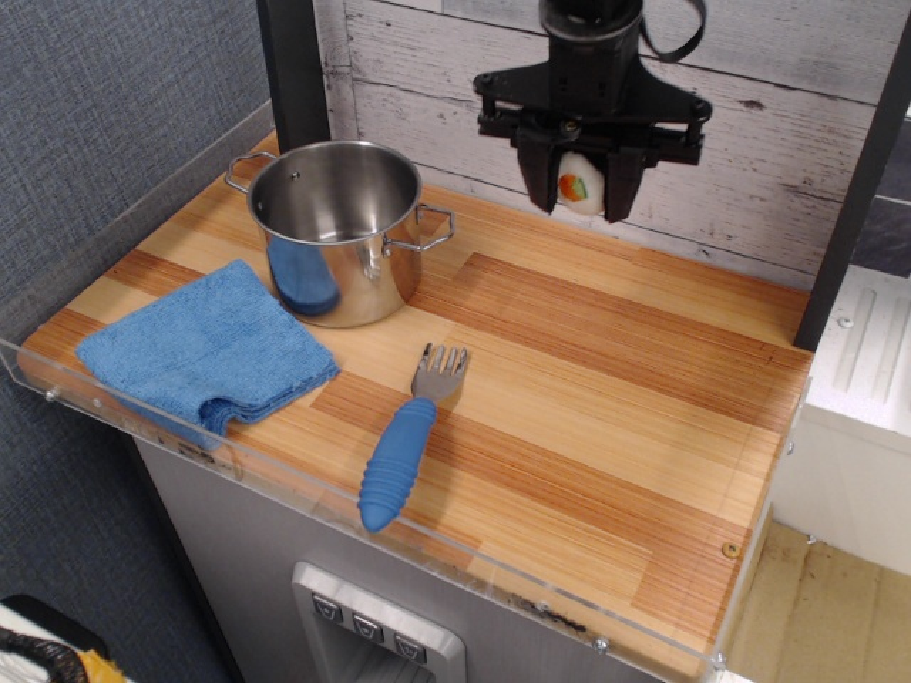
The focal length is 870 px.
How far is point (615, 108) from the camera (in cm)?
35.9
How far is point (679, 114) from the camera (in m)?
0.359
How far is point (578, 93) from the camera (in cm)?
35.6
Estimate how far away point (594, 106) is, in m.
0.359
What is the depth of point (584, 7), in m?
0.321
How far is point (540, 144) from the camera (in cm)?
38.3
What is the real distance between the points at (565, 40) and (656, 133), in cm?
7.4
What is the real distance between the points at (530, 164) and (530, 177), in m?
0.009
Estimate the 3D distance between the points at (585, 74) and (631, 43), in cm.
2.9
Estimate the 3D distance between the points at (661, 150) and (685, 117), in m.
0.022
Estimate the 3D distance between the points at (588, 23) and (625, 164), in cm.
7.1
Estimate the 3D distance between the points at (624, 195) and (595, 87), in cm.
6.0
